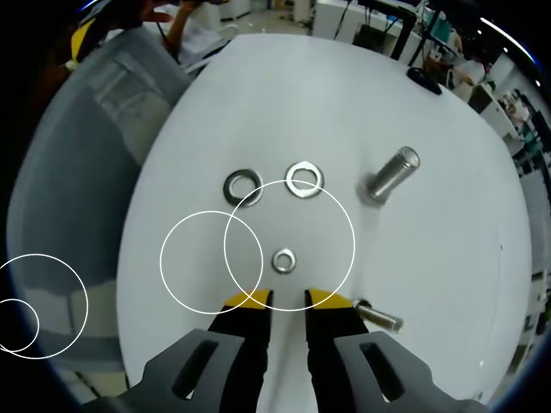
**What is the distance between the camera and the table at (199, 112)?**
Maybe 0.195 meters.

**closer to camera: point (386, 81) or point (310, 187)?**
Pretty sure it's point (310, 187).

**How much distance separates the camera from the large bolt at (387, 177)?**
The large bolt at (387, 177) sits about 0.118 meters away.

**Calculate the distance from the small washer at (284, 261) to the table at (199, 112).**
Approximately 0.199 meters.

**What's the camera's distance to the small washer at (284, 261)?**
It's roughly 0.138 meters from the lens.

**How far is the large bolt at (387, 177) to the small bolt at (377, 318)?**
I get 0.100 meters.

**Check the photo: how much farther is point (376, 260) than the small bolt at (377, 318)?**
Around 0.053 meters, I think.

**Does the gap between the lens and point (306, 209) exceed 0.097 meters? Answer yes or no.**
Yes

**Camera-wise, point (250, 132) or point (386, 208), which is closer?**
Point (386, 208), it seems.

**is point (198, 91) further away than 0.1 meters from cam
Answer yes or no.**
Yes

